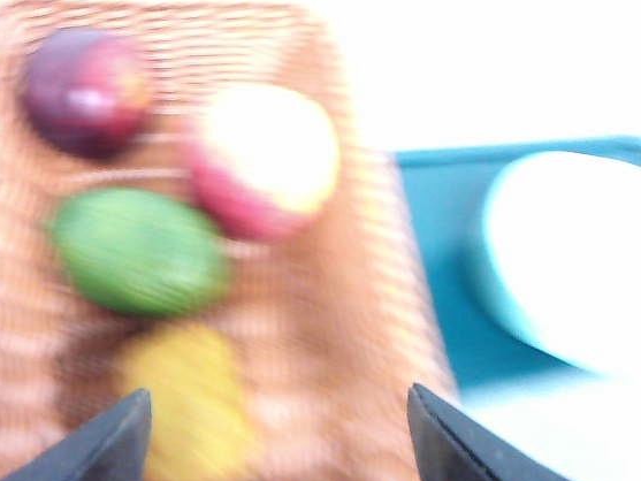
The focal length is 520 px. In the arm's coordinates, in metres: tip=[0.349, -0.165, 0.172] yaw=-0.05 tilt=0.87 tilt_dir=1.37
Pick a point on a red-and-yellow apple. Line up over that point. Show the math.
Red-and-yellow apple: at (267, 159)
Spot straight below the gripper: (242, 467)
Offset right in the image ≈ 0.003 m
Offset up in the image ≈ 0.125 m
Image right, in the arm's axes = (cos(yaw), sin(yaw)) = (cos(-0.05), sin(-0.05)) = (0.999, -0.050)
Image up, in the arm's axes = (-sin(yaw), cos(yaw)) = (0.050, 0.999)
Move = offset right · image right + offset up · image up = 0.003 · (0.999, -0.050) + 0.125 · (0.050, 0.999) = (0.009, 0.125) m
Target = tip + move = (0.349, -0.165) + (0.009, 0.125) = (0.358, -0.040) m
Distance to move = √(0.009² + 0.125²) = 0.125 m
Lined up already (within 0.02 m)? 0.125 ≥ 0.02, so no
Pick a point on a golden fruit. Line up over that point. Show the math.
Golden fruit: at (187, 418)
Spot straight below the gripper: (242, 467)
Offset right in the image ≈ -0.024 m
Offset up in the image ≈ 0.017 m
Image right, in the arm's axes = (cos(yaw), sin(yaw)) = (cos(-0.05), sin(-0.05)) = (0.999, -0.050)
Image up, in the arm's axes = (-sin(yaw), cos(yaw)) = (0.050, 0.999)
Move = offset right · image right + offset up · image up = -0.024 · (0.999, -0.050) + 0.017 · (0.050, 0.999) = (-0.023, 0.018) m
Target = tip + move = (0.349, -0.165) + (-0.023, 0.018) = (0.326, -0.147) m
Distance to move = √((-0.023)² + 0.018²) = 0.029 m
Lined up already (within 0.02 m)? 0.029 ≥ 0.02, so no
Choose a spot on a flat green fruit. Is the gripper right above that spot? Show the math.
Flat green fruit: at (140, 251)
Spot straight below the gripper: (242, 467)
Offset right in the image ≈ -0.048 m
Offset up in the image ≈ 0.084 m
Image right, in the arm's axes = (cos(yaw), sin(yaw)) = (cos(-0.05), sin(-0.05)) = (0.999, -0.050)
Image up, in the arm's axes = (-sin(yaw), cos(yaw)) = (0.050, 0.999)
Move = offset right · image right + offset up · image up = -0.048 · (0.999, -0.050) + 0.084 · (0.050, 0.999) = (-0.044, 0.086) m
Target = tip + move = (0.349, -0.165) + (-0.044, 0.086) = (0.305, -0.079) m
Distance to move = √((-0.044)² + 0.086²) = 0.097 m
Lined up (within 0.02 m)? 0.097 ≥ 0.02, so no
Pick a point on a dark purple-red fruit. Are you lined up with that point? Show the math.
Dark purple-red fruit: at (83, 92)
Spot straight below the gripper: (242, 467)
Offset right in the image ≈ -0.082 m
Offset up in the image ≈ 0.157 m
Image right, in the arm's axes = (cos(yaw), sin(yaw)) = (cos(-0.05), sin(-0.05)) = (0.999, -0.050)
Image up, in the arm's axes = (-sin(yaw), cos(yaw)) = (0.050, 0.999)
Move = offset right · image right + offset up · image up = -0.082 · (0.999, -0.050) + 0.157 · (0.050, 0.999) = (-0.074, 0.161) m
Target = tip + move = (0.349, -0.165) + (-0.074, 0.161) = (0.275, -0.004) m
Distance to move = √((-0.074)² + 0.161²) = 0.177 m
Lined up (within 0.02 m)? 0.177 ≥ 0.02, so no
